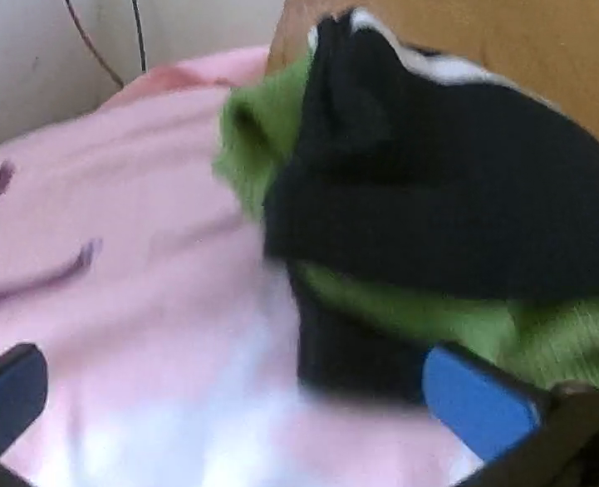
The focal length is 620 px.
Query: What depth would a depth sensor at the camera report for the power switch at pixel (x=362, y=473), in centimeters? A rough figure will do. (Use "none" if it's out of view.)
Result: none
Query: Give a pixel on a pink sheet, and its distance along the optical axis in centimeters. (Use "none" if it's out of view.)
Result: (x=95, y=183), 29 centimeters
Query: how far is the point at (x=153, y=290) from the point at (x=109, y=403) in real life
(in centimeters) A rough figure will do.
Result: 6 centimeters
